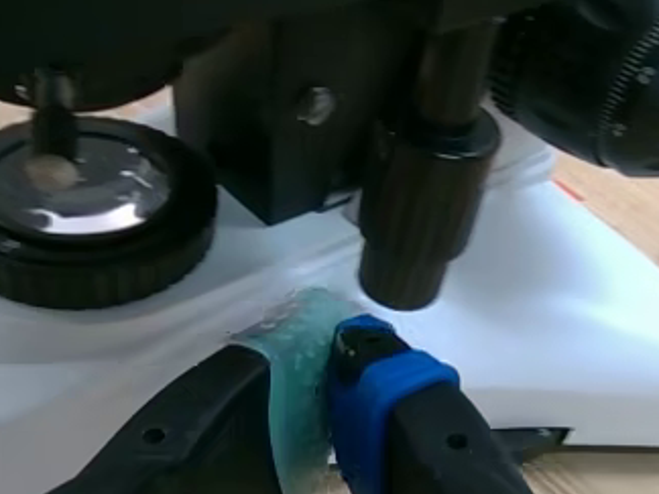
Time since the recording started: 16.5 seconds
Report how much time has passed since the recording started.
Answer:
16.5 seconds
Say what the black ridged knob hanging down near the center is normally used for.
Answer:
Turning by hand to make adjustments
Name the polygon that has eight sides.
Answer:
An octagon
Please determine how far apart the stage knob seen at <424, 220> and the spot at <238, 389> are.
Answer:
0.079 meters
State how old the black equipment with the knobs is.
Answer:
I can't tell its age from the photo.
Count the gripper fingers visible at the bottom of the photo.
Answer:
There are two gripper fingers.
